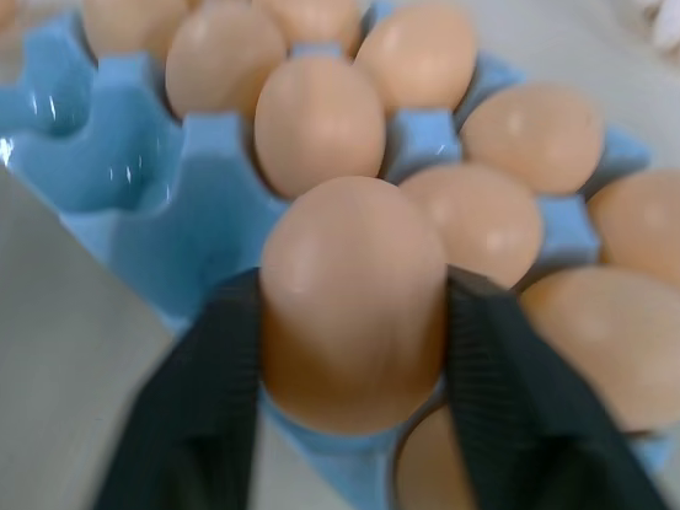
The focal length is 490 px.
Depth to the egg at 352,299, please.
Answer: About 7.9 centimetres from the camera.
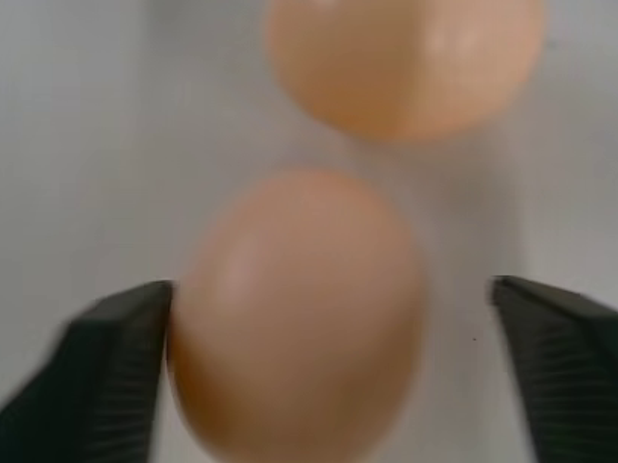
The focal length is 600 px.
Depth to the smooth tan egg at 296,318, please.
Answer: About 8.1 centimetres from the camera.
